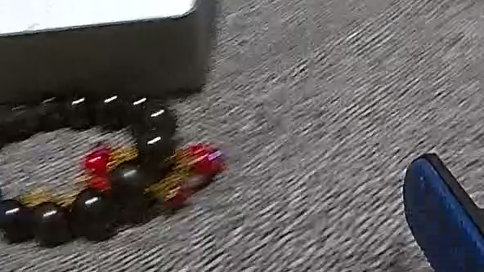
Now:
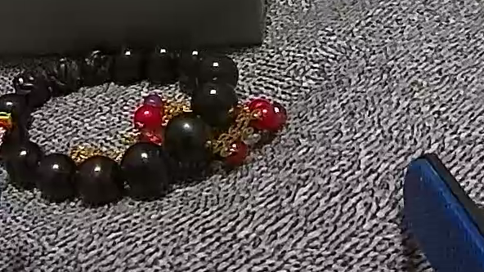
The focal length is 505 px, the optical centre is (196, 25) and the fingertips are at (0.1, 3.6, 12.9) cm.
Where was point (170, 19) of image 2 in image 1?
[115, 68]
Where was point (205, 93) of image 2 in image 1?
[148, 140]
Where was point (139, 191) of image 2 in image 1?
[86, 234]
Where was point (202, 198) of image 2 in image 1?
[143, 240]
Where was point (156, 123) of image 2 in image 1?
[103, 169]
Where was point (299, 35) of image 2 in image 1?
[238, 81]
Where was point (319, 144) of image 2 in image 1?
[252, 188]
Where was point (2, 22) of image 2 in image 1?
out of view
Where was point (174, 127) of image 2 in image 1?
[117, 174]
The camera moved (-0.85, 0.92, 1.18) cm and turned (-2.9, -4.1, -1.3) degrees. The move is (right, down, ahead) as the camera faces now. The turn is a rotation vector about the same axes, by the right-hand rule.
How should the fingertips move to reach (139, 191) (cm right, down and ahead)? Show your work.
In image 1: (86, 234)
Lens distortion: too large to triangulate
Depth by eye ≈ 14.0 cm
Right of the camera ≈ -1.6 cm
Down from the camera ≈ 4.8 cm
Offset = (right, down, depth) − fingertips = (-1.6, 4.8, 14.0) − (0.1, 3.6, 12.9) = (-1.7, 1.2, 1.1) cm
Is that point where the fingertips would close? maybe
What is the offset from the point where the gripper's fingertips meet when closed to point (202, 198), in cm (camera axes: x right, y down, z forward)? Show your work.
In image 1: (143, 240)
Lens distortion: too large to triangulate
Depth by eye ≈ 13.7 cm
Right of the camera ≈ 0.2 cm
Down from the camera ≈ 4.9 cm
Offset = (right, down, depth) − fingertips = (0.2, 4.9, 13.7) − (0.1, 3.6, 12.9) = (0.1, 1.3, 0.8) cm
Is that point where the fingertips would close? maybe
